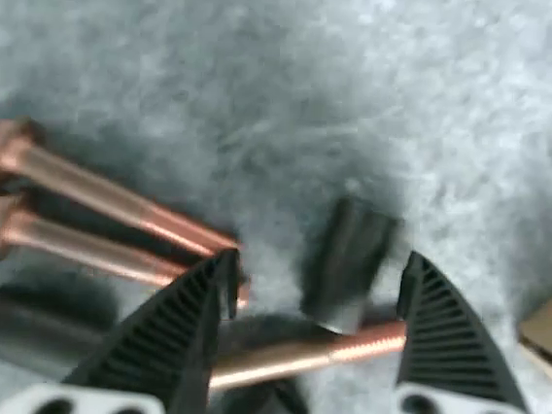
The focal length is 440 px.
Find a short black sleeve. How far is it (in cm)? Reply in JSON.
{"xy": [347, 258], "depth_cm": 10.8}
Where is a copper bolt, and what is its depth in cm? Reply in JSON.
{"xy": [303, 361], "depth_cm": 11.4}
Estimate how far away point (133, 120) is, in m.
0.113
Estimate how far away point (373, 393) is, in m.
0.123
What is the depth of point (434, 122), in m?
0.118
